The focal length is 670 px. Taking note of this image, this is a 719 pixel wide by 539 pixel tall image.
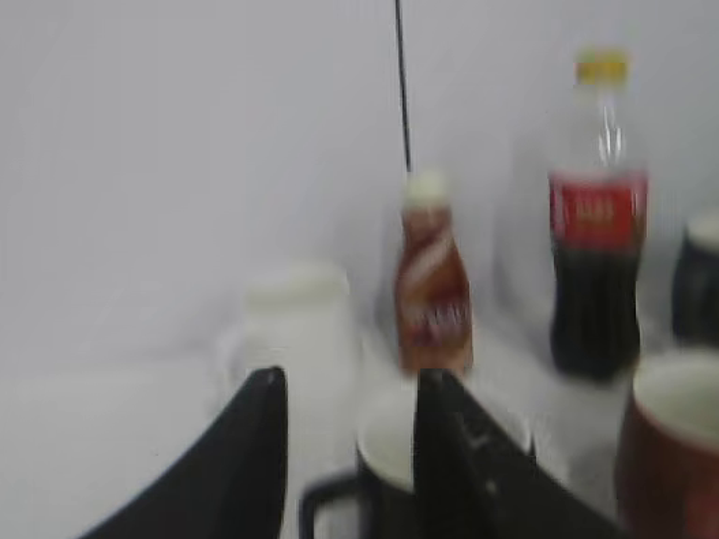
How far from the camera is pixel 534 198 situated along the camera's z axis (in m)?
0.59

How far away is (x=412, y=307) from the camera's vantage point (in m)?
0.51

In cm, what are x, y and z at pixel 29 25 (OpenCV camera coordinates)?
(-24.8, -18.3, 49.0)

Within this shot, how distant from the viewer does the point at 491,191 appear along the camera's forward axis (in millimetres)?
578

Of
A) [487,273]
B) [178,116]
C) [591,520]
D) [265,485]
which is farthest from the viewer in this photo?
[487,273]

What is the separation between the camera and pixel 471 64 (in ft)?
1.78

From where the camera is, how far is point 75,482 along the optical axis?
1.610 ft

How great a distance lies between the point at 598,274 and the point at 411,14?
0.807 feet

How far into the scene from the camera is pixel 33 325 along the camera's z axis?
56.6 centimetres

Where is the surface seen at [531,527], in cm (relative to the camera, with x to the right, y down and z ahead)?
(1.8, 2.7, 7.3)

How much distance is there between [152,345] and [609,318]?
1.221 feet

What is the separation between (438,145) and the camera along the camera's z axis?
559 mm

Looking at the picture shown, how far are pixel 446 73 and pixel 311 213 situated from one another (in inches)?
6.29

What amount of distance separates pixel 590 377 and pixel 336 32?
32.4 centimetres

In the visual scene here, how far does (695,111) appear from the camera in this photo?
57.8 centimetres

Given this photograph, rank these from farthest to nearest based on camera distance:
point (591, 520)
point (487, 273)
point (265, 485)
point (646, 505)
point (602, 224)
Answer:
point (487, 273) > point (602, 224) > point (646, 505) > point (265, 485) > point (591, 520)

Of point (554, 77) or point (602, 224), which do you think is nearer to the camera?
point (602, 224)

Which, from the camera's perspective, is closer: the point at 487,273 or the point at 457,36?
the point at 457,36

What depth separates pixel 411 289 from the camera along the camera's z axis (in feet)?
1.67

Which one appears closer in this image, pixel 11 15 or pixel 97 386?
pixel 11 15

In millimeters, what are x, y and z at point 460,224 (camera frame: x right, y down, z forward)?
(88, -39, 585)

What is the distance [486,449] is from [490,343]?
549 mm

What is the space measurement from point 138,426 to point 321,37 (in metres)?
0.35
